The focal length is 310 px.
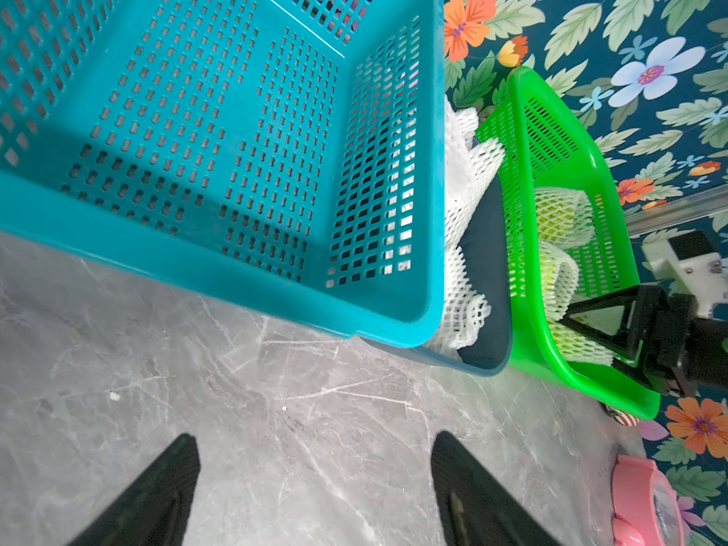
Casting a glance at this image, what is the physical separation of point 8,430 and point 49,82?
0.594 ft

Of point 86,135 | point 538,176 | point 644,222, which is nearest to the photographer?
point 86,135

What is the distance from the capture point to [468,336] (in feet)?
0.952

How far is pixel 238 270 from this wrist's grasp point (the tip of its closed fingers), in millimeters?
67

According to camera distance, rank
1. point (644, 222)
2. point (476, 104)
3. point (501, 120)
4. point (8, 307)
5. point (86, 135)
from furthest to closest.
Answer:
point (644, 222) > point (476, 104) > point (501, 120) > point (86, 135) > point (8, 307)

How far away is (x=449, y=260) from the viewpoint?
1.053 ft

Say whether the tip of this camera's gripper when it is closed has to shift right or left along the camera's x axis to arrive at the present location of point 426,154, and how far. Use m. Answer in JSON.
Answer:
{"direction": "right", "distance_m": 0.056}

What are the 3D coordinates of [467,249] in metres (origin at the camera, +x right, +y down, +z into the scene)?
(0.111, -0.024, 0.358)

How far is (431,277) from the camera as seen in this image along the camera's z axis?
0.613 feet

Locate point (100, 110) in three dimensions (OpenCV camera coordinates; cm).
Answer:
(-17.6, -10.2, 18.2)

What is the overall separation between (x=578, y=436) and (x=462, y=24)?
541 millimetres

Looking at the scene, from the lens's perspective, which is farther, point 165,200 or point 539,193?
point 539,193

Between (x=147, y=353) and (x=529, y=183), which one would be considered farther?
(x=529, y=183)

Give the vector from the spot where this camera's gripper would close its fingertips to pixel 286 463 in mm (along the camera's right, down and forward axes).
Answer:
(-41, 75, 115)

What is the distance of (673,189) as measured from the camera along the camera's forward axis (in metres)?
0.648

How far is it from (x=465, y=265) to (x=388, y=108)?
0.568ft

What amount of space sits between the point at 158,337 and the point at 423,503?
255 millimetres

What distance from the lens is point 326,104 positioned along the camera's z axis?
318mm

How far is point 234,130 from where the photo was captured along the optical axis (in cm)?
24.2

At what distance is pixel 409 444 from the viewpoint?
0.281 meters

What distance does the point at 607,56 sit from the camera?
1.433 feet

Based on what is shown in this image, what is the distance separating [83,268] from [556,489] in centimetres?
53.5

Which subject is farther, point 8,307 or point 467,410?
point 467,410

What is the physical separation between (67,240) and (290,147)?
21.5 centimetres

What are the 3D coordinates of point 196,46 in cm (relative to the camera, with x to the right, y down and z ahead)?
(-14.1, -17.8, 24.0)

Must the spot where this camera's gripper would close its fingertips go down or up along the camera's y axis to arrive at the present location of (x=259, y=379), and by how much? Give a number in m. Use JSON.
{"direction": "down", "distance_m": 0.021}

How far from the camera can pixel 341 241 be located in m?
0.255
